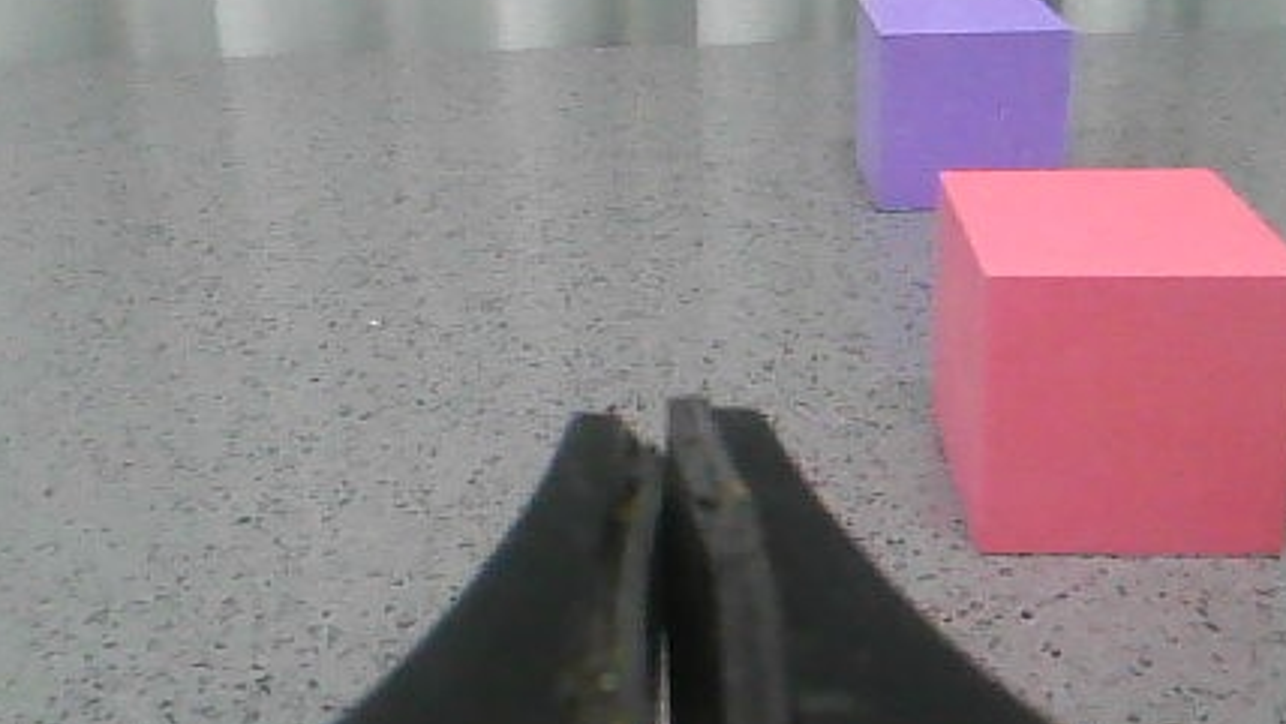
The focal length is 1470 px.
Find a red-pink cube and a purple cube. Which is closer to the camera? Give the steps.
Red-pink cube: pixel (1119, 307), depth ≈ 27.7 cm
Purple cube: pixel (966, 67), depth ≈ 46.8 cm
Compare the depths: 27.7 < 46.8
Closer: red-pink cube
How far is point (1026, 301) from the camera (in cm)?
27.8
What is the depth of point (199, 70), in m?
0.691
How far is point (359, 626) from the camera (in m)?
0.279
